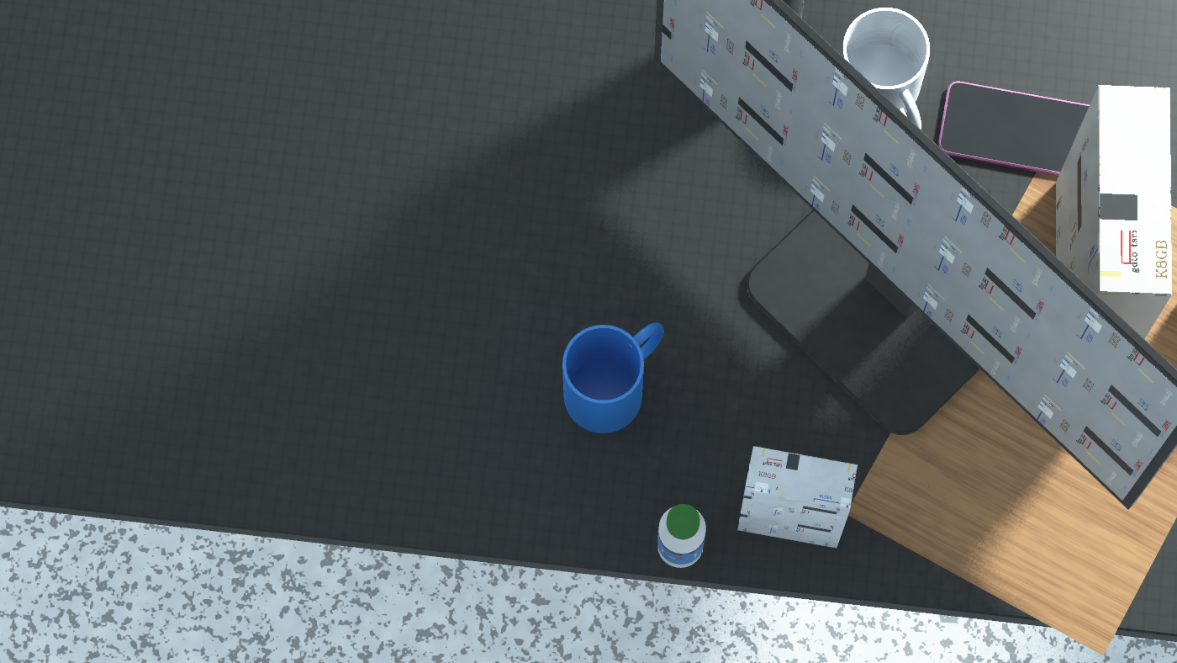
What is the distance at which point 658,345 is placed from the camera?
3.046m

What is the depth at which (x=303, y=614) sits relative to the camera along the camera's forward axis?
3824 millimetres

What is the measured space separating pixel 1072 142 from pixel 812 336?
31.8cm

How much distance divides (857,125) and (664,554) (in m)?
0.487

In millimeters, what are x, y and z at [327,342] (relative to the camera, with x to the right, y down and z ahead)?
(-247, 10, 3048)

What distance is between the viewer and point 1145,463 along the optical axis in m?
2.765

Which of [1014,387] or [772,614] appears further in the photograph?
[772,614]

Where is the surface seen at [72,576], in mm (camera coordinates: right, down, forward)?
(-614, 292, 3837)

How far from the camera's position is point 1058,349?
2.723 m

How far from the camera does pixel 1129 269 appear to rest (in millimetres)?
2780

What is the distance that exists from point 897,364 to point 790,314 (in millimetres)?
111

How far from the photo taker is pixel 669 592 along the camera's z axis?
383.0 cm

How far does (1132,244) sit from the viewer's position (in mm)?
2786

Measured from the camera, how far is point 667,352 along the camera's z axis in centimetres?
304.5

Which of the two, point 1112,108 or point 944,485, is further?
point 944,485

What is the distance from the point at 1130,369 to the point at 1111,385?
0.070 metres

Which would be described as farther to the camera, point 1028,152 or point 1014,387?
point 1028,152

